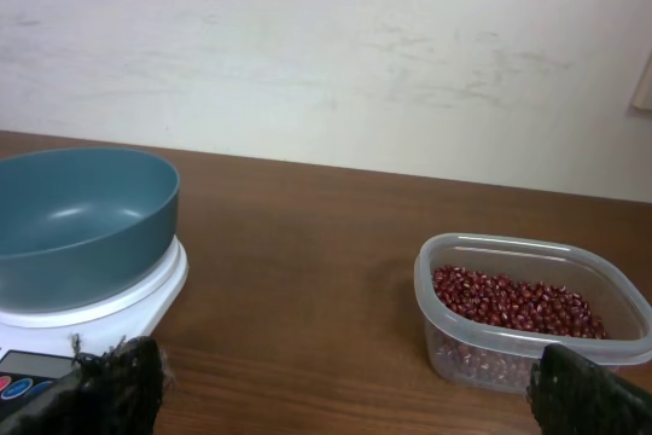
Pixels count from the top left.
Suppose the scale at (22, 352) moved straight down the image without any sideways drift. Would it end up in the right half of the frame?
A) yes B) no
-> B
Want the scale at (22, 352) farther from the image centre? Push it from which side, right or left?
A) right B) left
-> A
